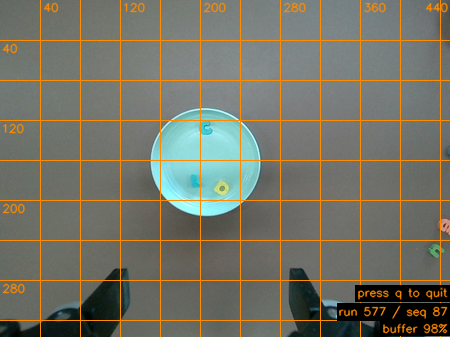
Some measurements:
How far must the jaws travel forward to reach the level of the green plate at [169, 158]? 347 millimeters along the approach axis.
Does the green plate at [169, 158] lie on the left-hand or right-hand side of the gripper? It's left for the green plate at [169, 158].
